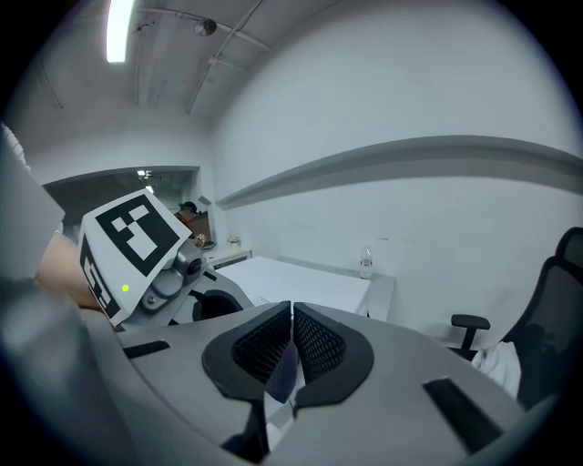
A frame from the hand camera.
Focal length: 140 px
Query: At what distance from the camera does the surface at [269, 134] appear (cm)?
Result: 100.1
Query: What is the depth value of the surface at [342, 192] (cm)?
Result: 85.3
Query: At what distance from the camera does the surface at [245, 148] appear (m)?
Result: 1.250
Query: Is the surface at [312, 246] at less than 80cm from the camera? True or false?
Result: False.
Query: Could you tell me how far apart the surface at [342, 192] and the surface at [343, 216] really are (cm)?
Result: 15.7
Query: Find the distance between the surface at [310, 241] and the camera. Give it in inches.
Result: 43.2
